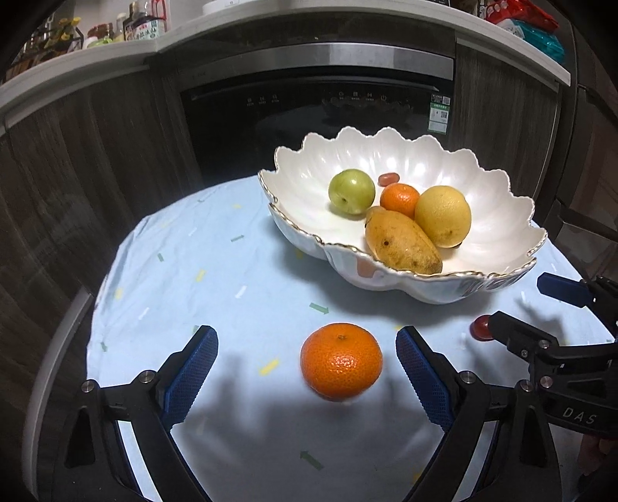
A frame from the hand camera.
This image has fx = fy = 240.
The camera depth at the surface at (421, 326) is 0.159 meters.
From the viewpoint of this photo, the surface at (352, 389) is 0.110 meters away.
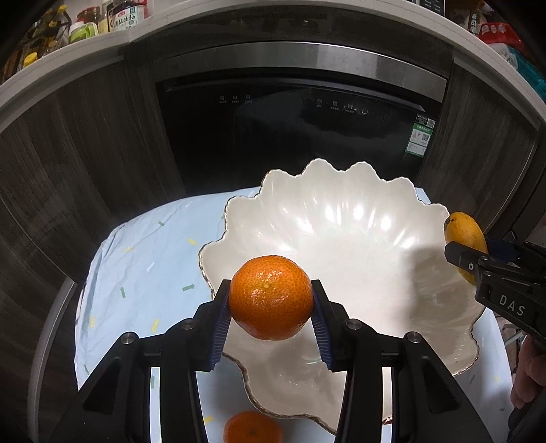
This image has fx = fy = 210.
The camera depth at the surface at (386, 347) is 0.061 meters.
From the viewpoint of this photo, the surface at (248, 242) is 0.208 meters away.
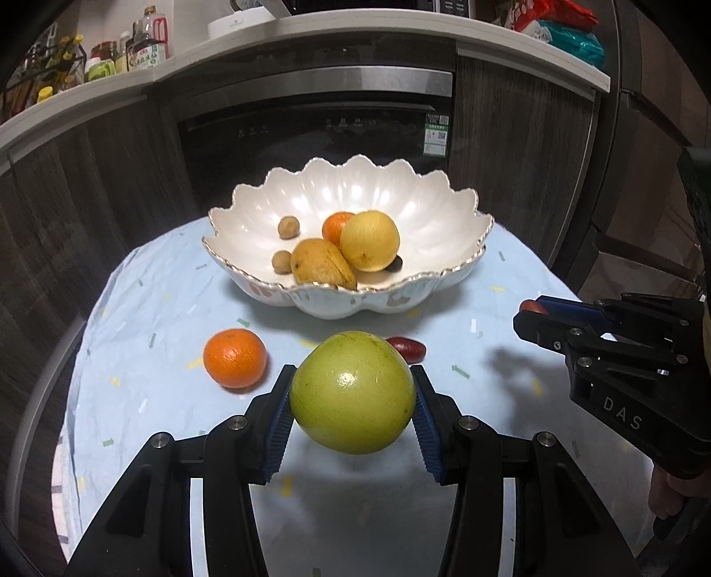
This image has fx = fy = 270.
The camera depth at the surface at (499, 342) is 0.205 meters.
From the viewpoint of this photo, the surface at (400, 314) is 0.233 meters away.
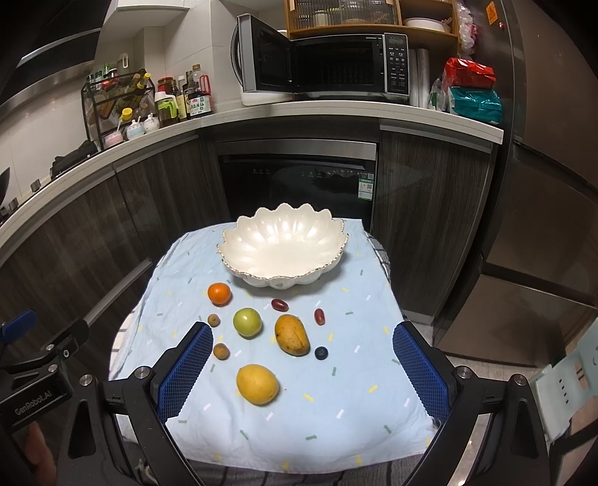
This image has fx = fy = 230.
The camera depth at the surface at (153, 157) is 0.577 meters.
From the viewpoint of this photo, the surface at (169, 293) is 0.459 meters away.
